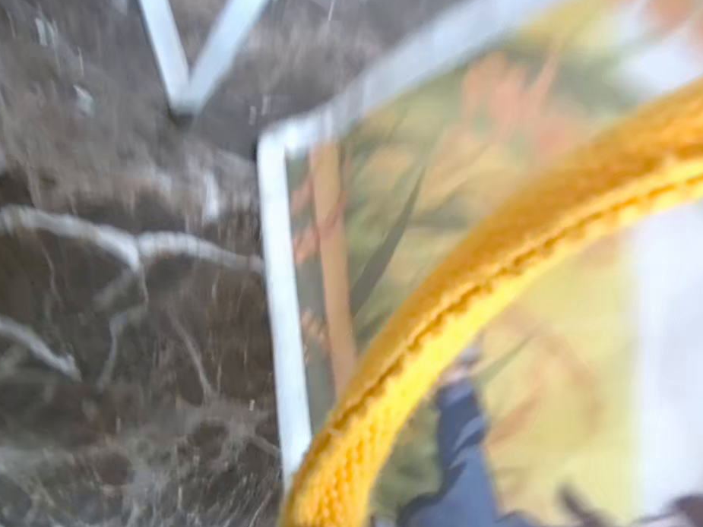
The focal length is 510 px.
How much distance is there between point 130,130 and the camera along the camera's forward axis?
20.1cm

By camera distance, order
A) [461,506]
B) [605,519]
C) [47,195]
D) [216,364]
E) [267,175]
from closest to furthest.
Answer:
[605,519]
[461,506]
[47,195]
[216,364]
[267,175]

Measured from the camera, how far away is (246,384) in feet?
0.678

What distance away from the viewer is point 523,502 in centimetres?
14.2

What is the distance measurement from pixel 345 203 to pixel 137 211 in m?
0.083

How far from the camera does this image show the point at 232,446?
0.648ft

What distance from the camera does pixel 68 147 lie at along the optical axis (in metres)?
0.186

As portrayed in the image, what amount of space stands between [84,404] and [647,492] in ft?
0.555

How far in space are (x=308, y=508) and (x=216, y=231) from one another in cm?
15.2

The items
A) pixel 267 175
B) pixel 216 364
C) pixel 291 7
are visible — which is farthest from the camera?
pixel 291 7

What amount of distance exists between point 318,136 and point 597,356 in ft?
0.481

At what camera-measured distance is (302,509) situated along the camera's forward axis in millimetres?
80

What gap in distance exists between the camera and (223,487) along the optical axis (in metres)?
0.191

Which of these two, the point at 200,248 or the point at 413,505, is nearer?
the point at 413,505

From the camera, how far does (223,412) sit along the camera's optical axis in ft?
0.650

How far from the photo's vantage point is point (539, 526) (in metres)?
0.138

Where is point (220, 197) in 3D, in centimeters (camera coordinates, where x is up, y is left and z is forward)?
(2.6, 5.8, 21.9)

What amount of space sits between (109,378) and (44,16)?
0.435 ft

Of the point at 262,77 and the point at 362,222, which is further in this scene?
the point at 262,77

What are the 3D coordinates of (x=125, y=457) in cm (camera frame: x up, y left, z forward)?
(-6.5, 8.1, 17.3)

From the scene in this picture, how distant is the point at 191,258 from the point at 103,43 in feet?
0.292

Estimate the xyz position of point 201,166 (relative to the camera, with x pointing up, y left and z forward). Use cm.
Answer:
(3.9, 6.6, 21.7)

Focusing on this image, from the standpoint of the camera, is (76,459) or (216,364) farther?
(216,364)
